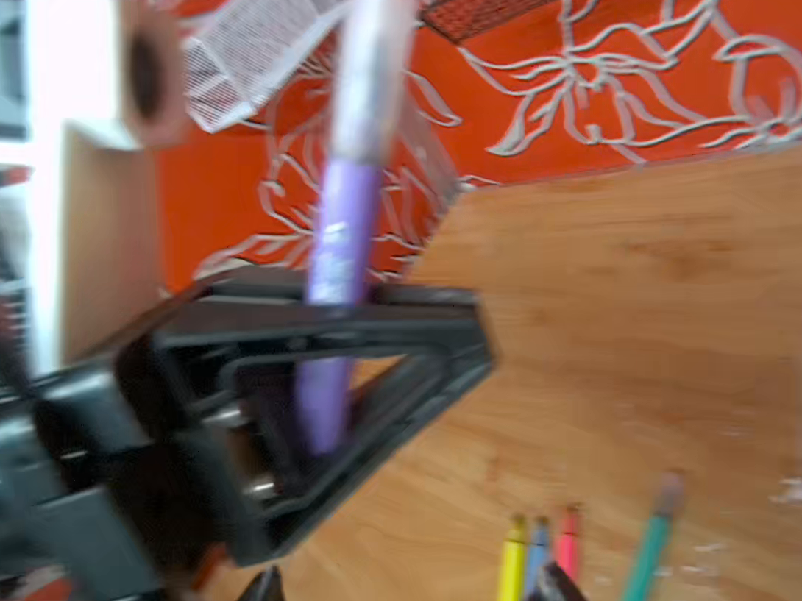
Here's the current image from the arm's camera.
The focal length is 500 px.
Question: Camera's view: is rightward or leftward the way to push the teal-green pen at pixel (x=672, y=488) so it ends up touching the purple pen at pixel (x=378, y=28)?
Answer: leftward

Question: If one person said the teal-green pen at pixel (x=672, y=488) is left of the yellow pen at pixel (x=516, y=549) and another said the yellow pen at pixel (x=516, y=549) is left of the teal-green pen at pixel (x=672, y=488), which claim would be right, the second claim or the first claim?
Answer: the second claim

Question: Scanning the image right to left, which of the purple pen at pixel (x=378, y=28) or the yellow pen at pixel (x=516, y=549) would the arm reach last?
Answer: the purple pen

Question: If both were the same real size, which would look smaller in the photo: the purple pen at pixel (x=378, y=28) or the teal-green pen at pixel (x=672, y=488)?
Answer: the teal-green pen

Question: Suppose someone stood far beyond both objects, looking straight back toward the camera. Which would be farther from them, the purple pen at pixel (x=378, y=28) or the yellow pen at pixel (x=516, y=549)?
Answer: the purple pen

